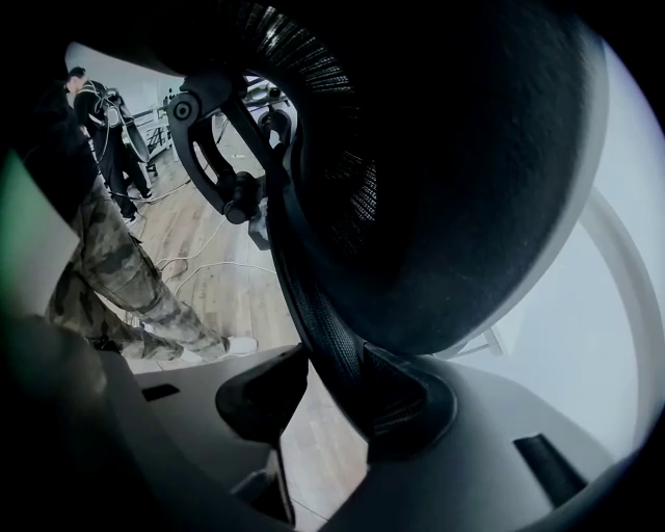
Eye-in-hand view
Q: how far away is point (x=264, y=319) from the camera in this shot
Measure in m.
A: 0.923 m.
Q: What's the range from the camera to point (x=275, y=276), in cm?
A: That's 112.7 cm.
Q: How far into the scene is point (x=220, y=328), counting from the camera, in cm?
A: It's 79.7 cm away.
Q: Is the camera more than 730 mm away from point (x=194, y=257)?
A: Yes.
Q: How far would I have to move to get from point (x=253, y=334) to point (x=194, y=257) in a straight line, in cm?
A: Somewhere around 78.2 cm.
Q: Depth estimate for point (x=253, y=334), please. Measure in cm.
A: About 84.8 cm from the camera.
